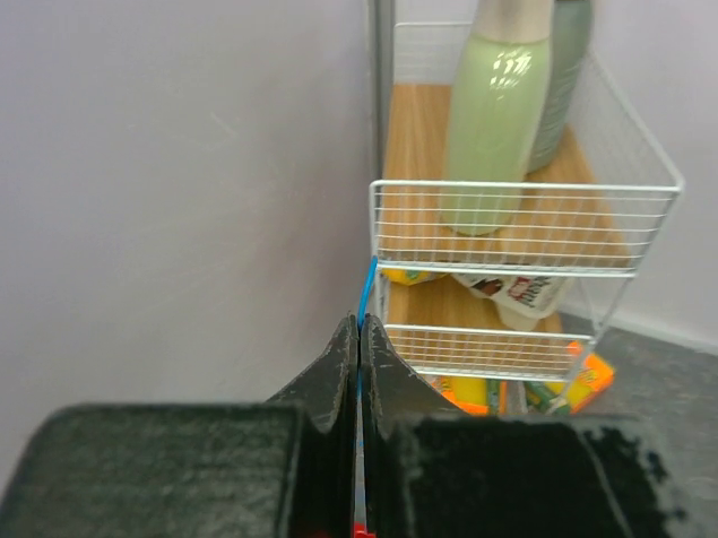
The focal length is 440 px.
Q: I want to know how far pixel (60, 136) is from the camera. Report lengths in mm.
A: Roughly 265 millimetres from the viewpoint.
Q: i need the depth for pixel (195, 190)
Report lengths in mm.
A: Pixel (195, 190) sits about 382 millimetres away.
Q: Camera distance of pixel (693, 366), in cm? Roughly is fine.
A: Estimated at 70 centimetres.
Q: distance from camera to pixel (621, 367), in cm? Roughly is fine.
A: It's roughly 71 centimetres from the lens.
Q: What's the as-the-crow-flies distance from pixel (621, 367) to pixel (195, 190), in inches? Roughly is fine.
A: The distance is about 27 inches.
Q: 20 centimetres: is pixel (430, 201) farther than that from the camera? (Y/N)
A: Y.
